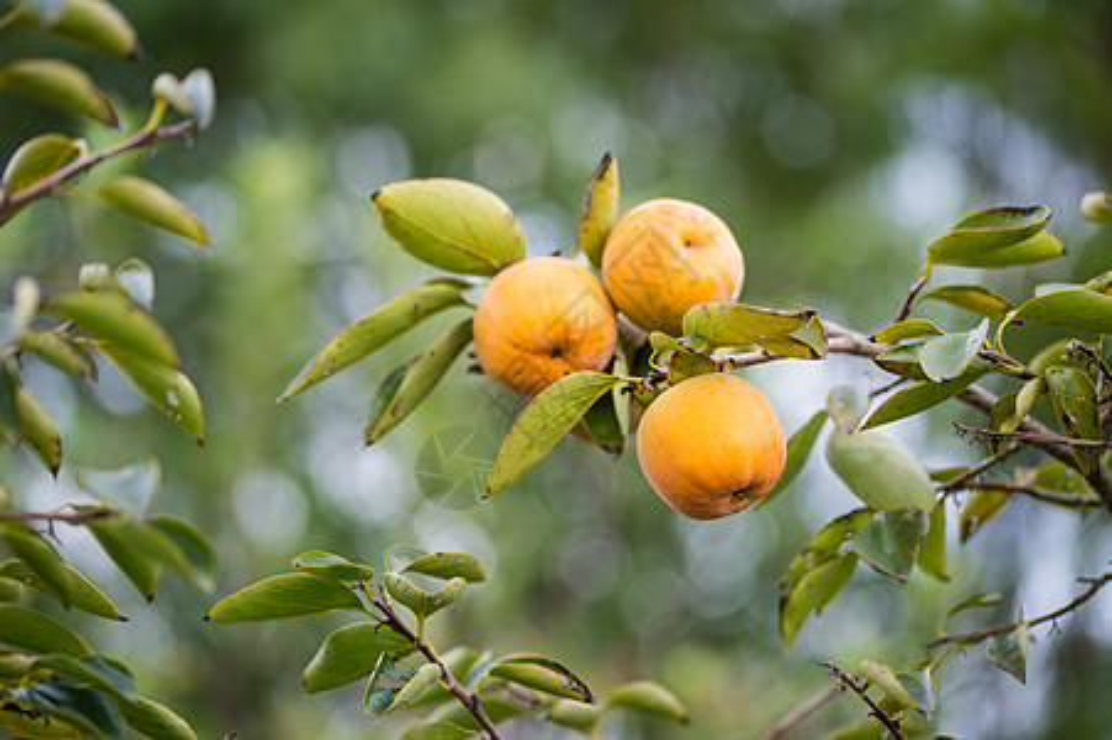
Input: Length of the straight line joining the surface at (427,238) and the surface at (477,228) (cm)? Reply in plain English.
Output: About 2.3 cm, straight-line.
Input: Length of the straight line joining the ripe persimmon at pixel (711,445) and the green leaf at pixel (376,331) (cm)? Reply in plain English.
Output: About 17.3 cm, straight-line.
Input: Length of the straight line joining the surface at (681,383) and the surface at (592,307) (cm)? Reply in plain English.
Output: About 7.2 cm, straight-line.
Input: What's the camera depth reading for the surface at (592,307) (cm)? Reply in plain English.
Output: 68.4 cm from the camera.
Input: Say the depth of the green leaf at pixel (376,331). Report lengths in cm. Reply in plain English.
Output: The camera is 69.9 cm from the green leaf at pixel (376,331).
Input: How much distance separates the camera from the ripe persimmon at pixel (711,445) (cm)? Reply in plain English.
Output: That's 61.7 cm.
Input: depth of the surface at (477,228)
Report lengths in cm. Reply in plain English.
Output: 70.1 cm from the camera.
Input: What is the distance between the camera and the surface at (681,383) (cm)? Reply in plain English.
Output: Roughly 63.1 cm from the viewpoint.
